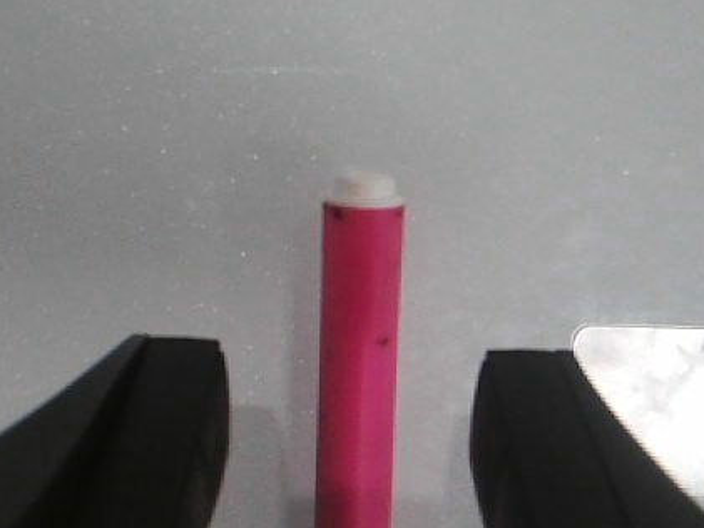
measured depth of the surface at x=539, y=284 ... 0.170 m.
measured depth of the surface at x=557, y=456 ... 0.092 m.
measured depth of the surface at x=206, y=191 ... 0.164 m.
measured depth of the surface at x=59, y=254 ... 0.165 m.
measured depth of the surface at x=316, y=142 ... 0.163 m.
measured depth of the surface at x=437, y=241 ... 0.167 m.
